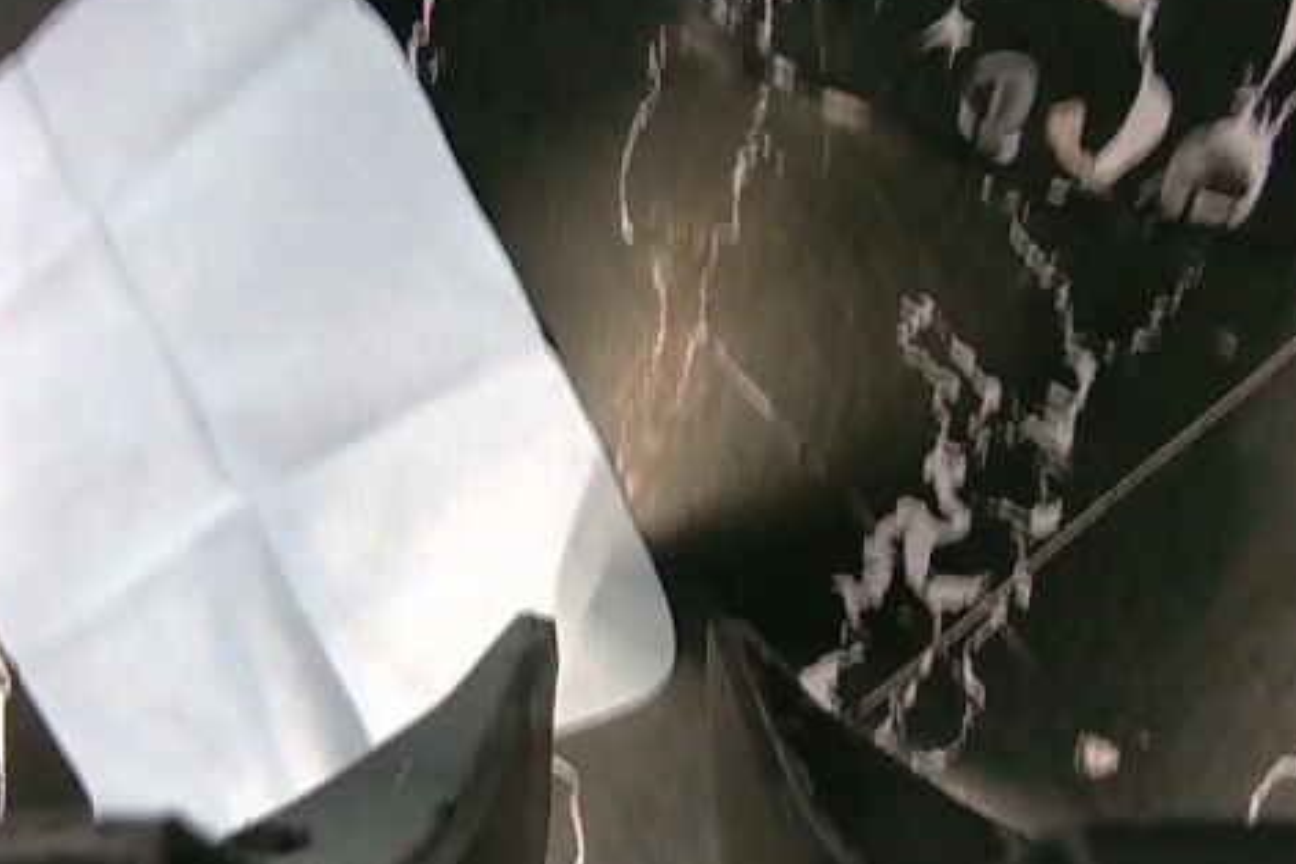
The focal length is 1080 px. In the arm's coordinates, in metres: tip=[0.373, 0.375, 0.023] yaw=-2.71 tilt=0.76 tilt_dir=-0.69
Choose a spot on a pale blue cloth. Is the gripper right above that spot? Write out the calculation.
Pale blue cloth: pixel (182, 320)
Spot straight below the gripper: (654, 621)
Gap right in the image ~ -0.081 m
Gap up in the image ~ 0.043 m
Image right, in the arm's axes = (cos(yaw), sin(yaw)) = (cos(-2.71), sin(-2.71)) = (-0.908, -0.418)
Image up, in the arm's axes = (-sin(yaw), cos(yaw)) = (0.418, -0.908)
Move = gap right * image right + gap up * image up = -0.081 * (-0.908, -0.418) + 0.043 * (0.418, -0.908) = (0.092, -0.005) m
Goal = tip + move = (0.373, 0.375) + (0.092, -0.005) = (0.465, 0.370) m
Distance to move = sqrt(0.092**2 + (-0.005)**2) = 0.092 m
Lined up (within 0.02 m)? 0.092 >= 0.02, so no
